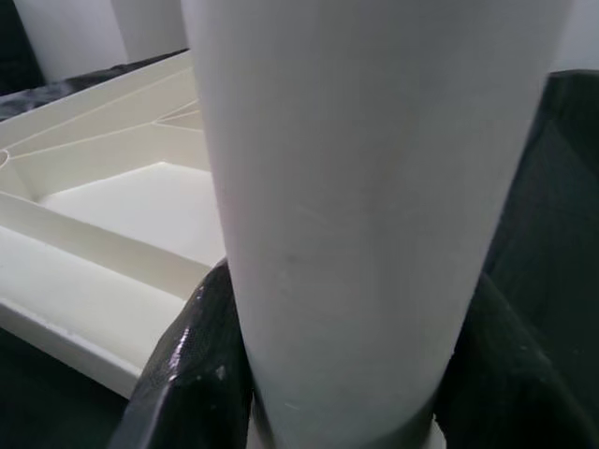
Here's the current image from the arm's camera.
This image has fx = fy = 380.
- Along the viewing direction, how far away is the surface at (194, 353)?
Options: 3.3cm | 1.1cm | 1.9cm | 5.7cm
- 5.7cm
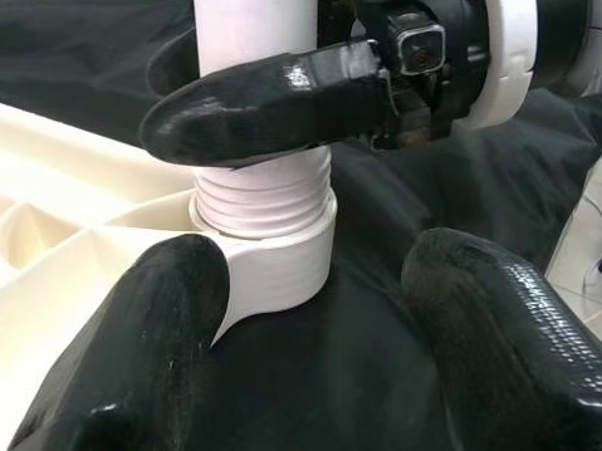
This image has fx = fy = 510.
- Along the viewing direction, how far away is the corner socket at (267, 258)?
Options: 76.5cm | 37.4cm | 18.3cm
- 18.3cm
